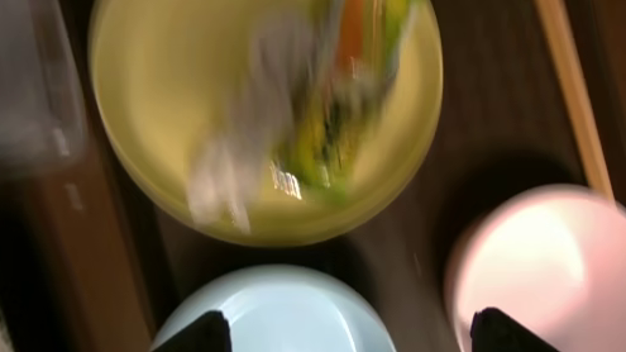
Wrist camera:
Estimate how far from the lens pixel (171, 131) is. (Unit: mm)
I'd say 234 mm.
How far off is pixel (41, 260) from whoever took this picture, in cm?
23.1 cm.
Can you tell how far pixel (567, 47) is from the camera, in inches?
The depth is 9.6 in.
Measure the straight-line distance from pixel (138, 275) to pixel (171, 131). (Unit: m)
The distance is about 0.081 m.
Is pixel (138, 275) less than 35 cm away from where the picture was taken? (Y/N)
Y
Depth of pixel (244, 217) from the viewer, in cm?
I'd say 21.5 cm.
